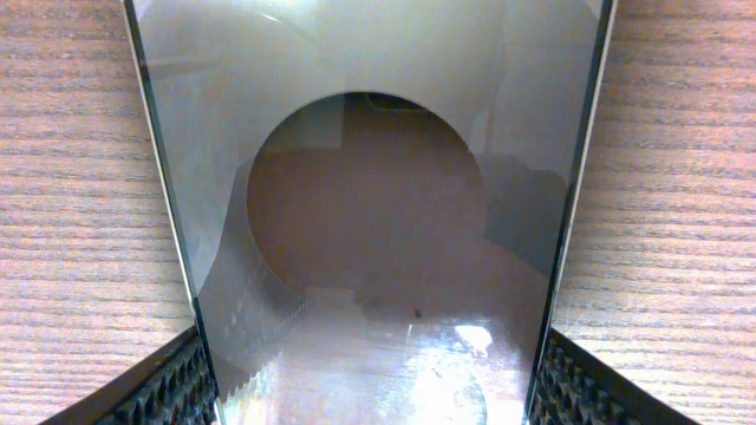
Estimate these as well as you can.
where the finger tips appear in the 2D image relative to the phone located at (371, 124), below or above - below
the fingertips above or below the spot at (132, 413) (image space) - above
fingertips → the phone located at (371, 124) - 56 mm
